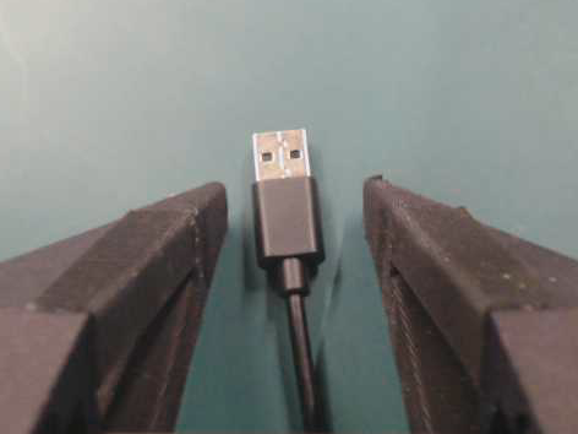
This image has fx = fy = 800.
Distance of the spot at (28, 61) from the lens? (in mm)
168mm.
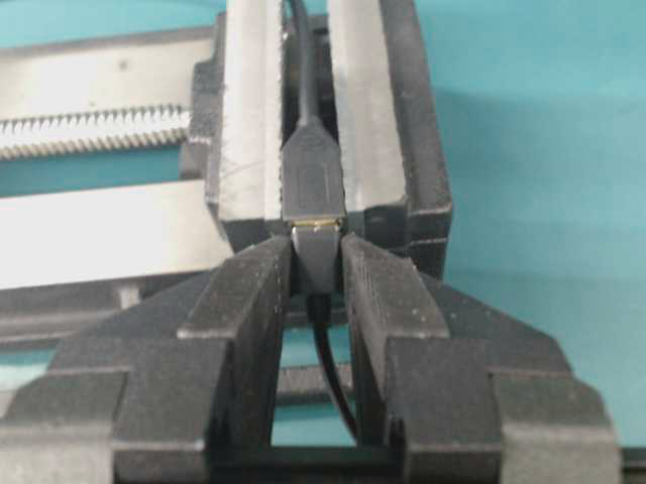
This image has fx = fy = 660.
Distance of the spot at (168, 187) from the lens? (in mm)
216mm.
